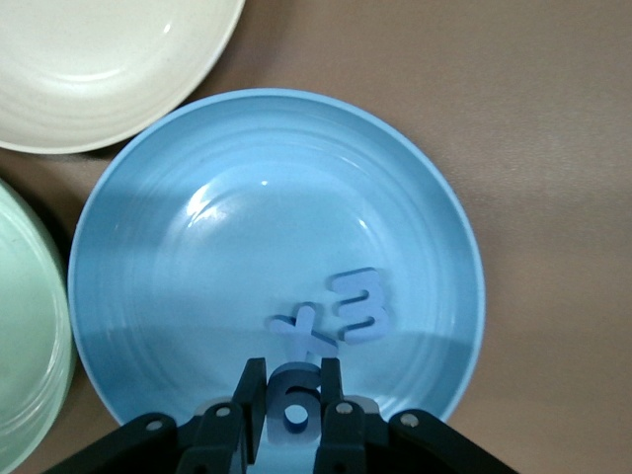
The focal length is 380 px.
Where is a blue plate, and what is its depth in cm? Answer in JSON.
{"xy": [222, 224], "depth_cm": 20.0}
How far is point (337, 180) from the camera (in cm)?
19.1
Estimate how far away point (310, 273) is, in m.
0.200
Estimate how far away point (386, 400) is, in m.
0.198
